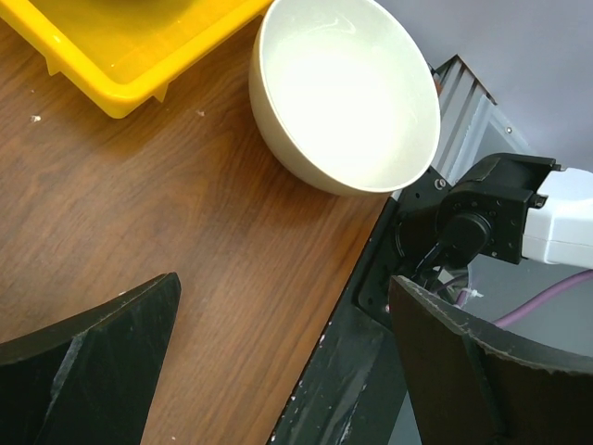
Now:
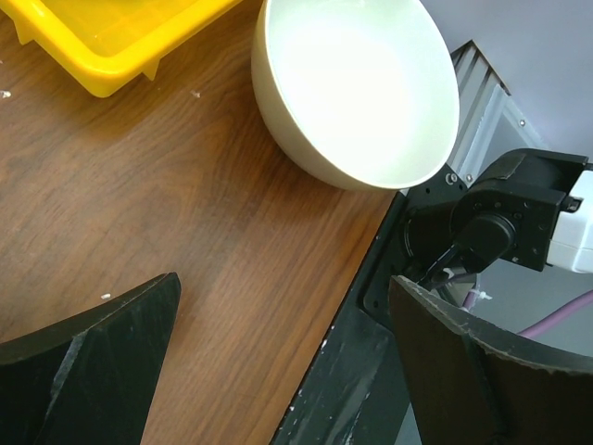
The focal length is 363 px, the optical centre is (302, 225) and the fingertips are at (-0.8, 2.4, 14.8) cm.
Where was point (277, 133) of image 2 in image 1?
[273, 146]
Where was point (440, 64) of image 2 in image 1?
[421, 79]
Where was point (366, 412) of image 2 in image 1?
[363, 402]
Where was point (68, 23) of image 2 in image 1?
[89, 55]
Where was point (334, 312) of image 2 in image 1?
[331, 309]
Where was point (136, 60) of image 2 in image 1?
[148, 86]
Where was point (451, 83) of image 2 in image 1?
[432, 96]
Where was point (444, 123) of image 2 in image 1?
[427, 132]
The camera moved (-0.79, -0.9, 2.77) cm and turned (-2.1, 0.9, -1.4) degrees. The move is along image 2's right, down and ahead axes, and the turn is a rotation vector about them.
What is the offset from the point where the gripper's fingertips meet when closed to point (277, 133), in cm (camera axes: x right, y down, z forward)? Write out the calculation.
Match in image 1: (273, 146)
Lens distortion: small
With the camera's turn undone = (273, 146) rotated by (2.1, -0.9, 1.4) degrees = (269, 131)
Parallax in x = 269 - 277 = -8 px, too small to triangulate
Estimated depth ~ 25.3 cm
Right of the camera = (x - centre x) * depth / focal length = (277 - 302) * 25.3 / 363 = -1.7 cm
Down from the camera = (y - centre y) * depth / focal length = (133 - 225) * 25.3 / 363 = -6.4 cm
From the fingertips = (right, down, depth) - fingertips = (-1.7, -6.4, 25.3) - (-0.8, 2.4, 14.8) = (-0.9, -8.8, 10.5) cm
Is that point where the fingertips would close? no
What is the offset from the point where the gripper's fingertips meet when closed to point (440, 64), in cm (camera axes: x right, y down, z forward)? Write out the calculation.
Match in image 1: (421, 79)
Lens distortion: small
With the camera's turn undone = (421, 79) rotated by (2.1, -0.9, 1.4) degrees = (420, 67)
Parallax in x = 420 - 440 = -20 px
Pixels from centre = 420 - 302 = 118 px
Depth = (focal length * move right - pixels from centre * move ahead) / parallax = (363 * (-0.79) - 118 * 2.77) / (-20) = (-286.77 - 326.86) / (-20) = -613.63 / (-20) = 30.7 cm
Right of the camera ~ 11.8 cm
Down from the camera ~ -13.8 cm
From the fingertips = (right, down, depth) - fingertips = (11.8, -13.8, 30.7) - (-0.8, 2.4, 14.8) = (12.6, -16.2, 15.9) cm
Is that point where the fingertips would close? no
